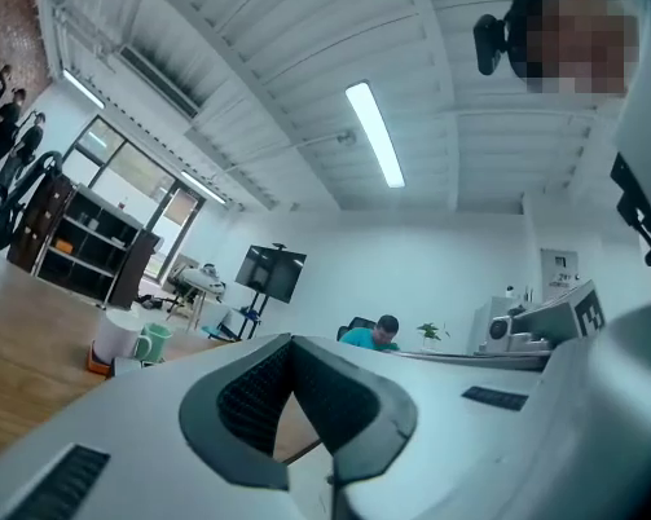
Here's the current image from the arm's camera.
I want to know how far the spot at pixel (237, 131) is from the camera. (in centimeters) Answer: 228.9 centimeters
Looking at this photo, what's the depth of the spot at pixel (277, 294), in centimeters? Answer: 257.0 centimeters
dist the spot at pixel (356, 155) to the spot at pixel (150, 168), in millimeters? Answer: 4612 millimeters
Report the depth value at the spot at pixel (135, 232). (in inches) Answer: 59.6 inches
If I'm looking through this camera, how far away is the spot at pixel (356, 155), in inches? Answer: 87.3 inches
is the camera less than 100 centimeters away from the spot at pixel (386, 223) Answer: nope
